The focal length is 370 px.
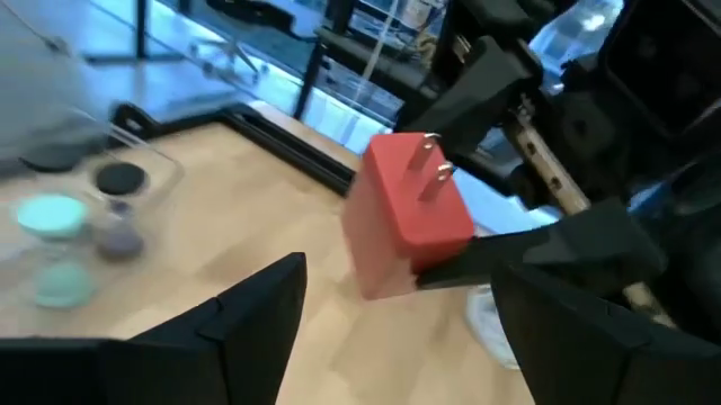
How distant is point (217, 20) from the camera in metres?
3.557

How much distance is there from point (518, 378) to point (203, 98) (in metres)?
2.725

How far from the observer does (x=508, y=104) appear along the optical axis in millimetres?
169

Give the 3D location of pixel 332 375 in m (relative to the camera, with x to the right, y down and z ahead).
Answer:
(-0.033, 0.181, 0.388)

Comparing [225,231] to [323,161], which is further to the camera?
[323,161]

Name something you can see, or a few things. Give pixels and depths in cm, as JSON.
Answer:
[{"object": "red block", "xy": [406, 214], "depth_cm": 11.9}]

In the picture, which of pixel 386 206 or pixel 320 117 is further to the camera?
pixel 320 117

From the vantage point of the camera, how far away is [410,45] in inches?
46.05

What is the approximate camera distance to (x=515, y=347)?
93 mm

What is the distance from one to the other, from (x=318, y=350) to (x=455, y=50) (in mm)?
337

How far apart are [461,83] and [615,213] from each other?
0.262 feet

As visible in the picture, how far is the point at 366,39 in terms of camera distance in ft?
3.608

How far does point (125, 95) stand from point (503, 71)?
8.787ft

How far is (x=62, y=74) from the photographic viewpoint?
2.154 meters

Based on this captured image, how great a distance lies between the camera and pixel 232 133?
69.9cm

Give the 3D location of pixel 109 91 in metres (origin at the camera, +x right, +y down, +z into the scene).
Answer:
(-1.556, -0.702, 2.210)

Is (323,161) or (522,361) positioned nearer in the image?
(522,361)

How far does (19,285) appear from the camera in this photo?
1.111 feet
